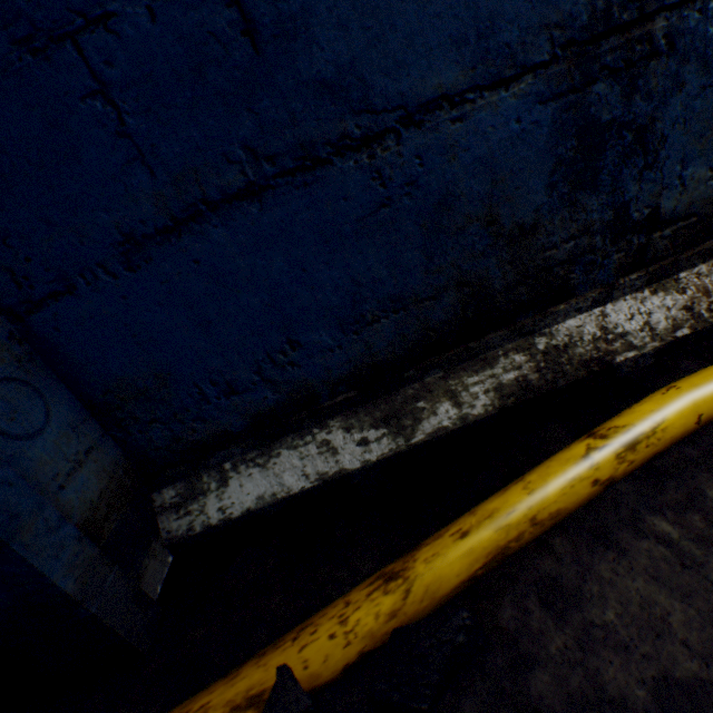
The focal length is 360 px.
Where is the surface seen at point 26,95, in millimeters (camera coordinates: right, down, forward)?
(-517, -409, 558)

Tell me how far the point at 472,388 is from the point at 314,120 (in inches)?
24.1

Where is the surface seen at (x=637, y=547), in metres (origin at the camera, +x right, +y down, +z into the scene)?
(0.39, 0.27, 0.50)

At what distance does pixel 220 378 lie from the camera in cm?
78

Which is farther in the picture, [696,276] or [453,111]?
[696,276]

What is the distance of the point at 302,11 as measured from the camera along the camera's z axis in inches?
21.9

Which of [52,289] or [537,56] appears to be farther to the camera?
[52,289]

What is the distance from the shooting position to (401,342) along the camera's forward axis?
2.61ft

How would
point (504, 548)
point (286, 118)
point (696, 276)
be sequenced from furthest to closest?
point (696, 276), point (286, 118), point (504, 548)

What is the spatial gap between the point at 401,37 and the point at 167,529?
1.09m

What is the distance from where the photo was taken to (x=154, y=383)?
0.77 m

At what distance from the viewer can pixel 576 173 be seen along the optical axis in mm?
698

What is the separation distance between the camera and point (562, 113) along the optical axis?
0.65m

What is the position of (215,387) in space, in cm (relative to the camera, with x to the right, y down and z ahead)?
(-31, 7, 79)

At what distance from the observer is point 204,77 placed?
0.57m

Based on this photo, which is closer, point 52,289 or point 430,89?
point 430,89

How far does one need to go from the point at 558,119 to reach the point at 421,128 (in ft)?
0.85

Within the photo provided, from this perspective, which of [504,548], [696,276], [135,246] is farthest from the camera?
[696,276]

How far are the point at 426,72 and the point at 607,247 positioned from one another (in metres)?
0.51

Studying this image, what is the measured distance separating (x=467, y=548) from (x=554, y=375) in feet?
1.45

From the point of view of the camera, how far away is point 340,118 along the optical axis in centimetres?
62

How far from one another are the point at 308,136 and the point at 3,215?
0.54m

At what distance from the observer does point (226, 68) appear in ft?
1.88
